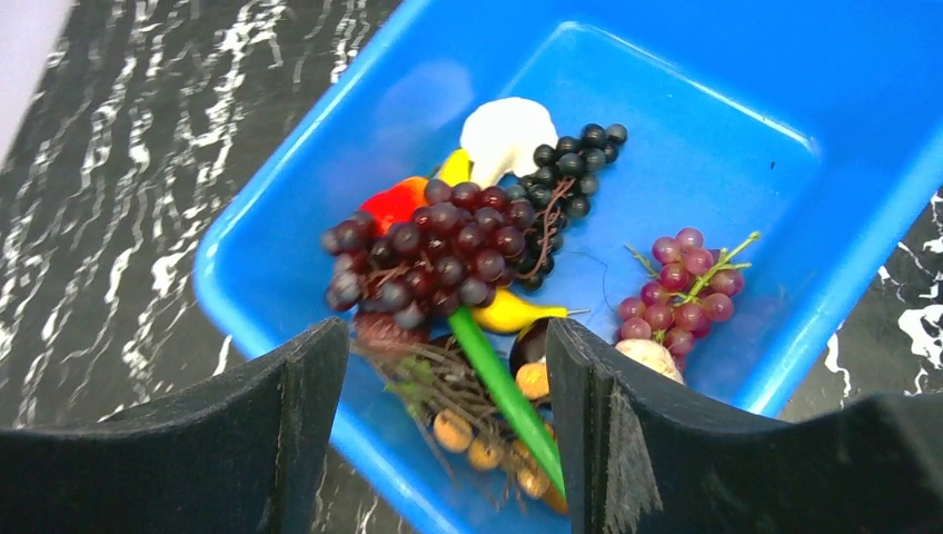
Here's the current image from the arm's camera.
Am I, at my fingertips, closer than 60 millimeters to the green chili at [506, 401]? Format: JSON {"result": false}
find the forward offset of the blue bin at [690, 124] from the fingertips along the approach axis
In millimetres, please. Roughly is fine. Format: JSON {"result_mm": 247}
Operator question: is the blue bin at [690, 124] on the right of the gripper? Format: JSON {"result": true}
